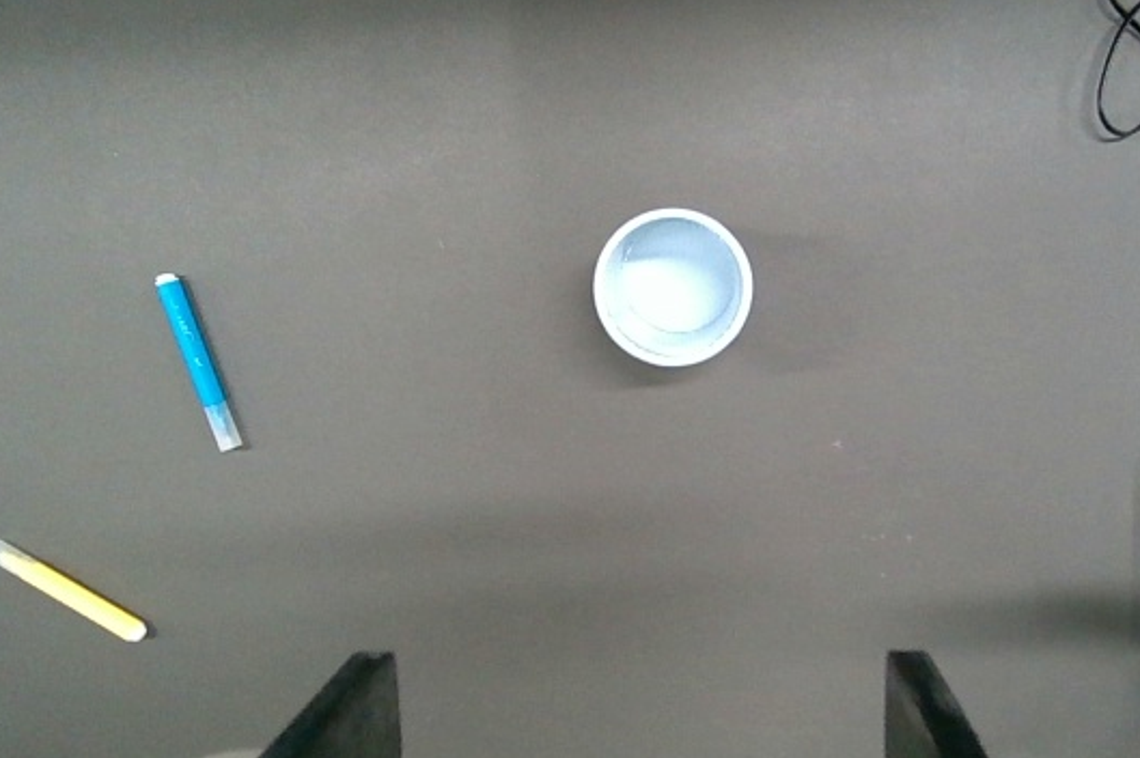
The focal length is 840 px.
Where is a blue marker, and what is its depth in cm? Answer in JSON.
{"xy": [201, 360], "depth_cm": 60.3}
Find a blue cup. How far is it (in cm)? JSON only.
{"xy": [671, 287], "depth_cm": 57.2}
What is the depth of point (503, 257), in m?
0.583
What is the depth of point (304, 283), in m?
0.596
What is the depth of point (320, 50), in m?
0.568
